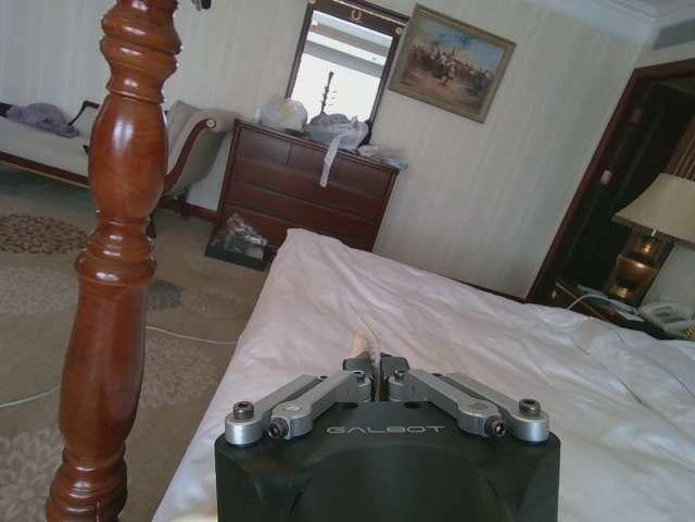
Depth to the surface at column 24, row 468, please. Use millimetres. 1104 millimeters.
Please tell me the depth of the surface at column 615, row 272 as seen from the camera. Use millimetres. Close to 2504 millimeters.
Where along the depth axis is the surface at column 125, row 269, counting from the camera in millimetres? It's roughly 500 millimeters from the lens.
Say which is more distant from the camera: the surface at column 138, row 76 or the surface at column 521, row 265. The surface at column 521, row 265, by depth.
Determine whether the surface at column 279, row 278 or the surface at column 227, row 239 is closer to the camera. Looks like the surface at column 279, row 278.
